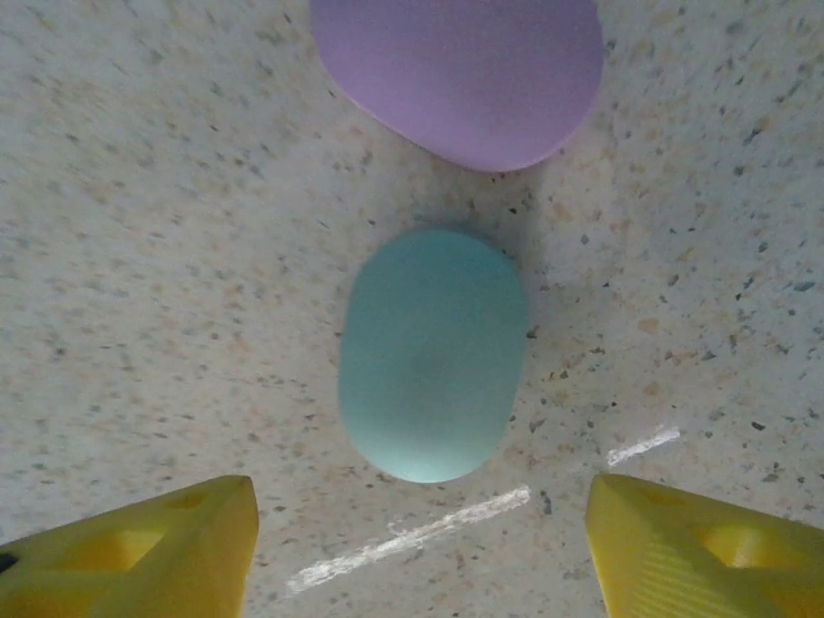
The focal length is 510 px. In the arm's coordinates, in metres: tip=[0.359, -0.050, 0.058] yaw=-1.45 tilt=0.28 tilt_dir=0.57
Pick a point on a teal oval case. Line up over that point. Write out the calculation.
Teal oval case: at (433, 355)
Going straight down, the gripper lands at: (432, 447)
Offset right in the picture ≈ 0.000 m
Offset up in the picture ≈ 0.022 m
Picture right, in the arm's axes = (cos(yaw), sin(yaw)) = (cos(-1.45), sin(-1.45)) = (0.121, -0.993)
Picture up, in the arm's axes = (-sin(yaw), cos(yaw)) = (0.993, 0.121)
Move = offset right × picture right + offset up × picture up = 0.000 × (0.121, -0.993) + 0.022 × (0.993, 0.121) = (0.022, 0.003) m
New position = tip + move = (0.359, -0.050) + (0.022, 0.003) = (0.381, -0.047) m
Distance to move = √(0.022² + 0.003²) = 0.022 m
Already lined up (within 0.02 m)? 0.022 ≥ 0.02, so no
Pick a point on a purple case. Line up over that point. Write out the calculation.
Purple case: at (464, 77)
Going straight down, the gripper lands at: (432, 447)
Offset right in the picture ≈ 0.006 m
Offset up in the picture ≈ 0.078 m
Picture right, in the arm's axes = (cos(yaw), sin(yaw)) = (cos(-1.45), sin(-1.45)) = (0.121, -0.993)
Picture up, in the arm's axes = (-sin(yaw), cos(yaw)) = (0.993, 0.121)
Move = offset right × picture right + offset up × picture up = 0.006 × (0.121, -0.993) + 0.078 × (0.993, 0.121) = (0.078, 0.003) m
New position = tip + move = (0.359, -0.050) + (0.078, 0.003) = (0.437, -0.047) m
Distance to move = √(0.078² + 0.003²) = 0.078 m
Already lined up (within 0.02 m)? 0.078 ≥ 0.02, so no
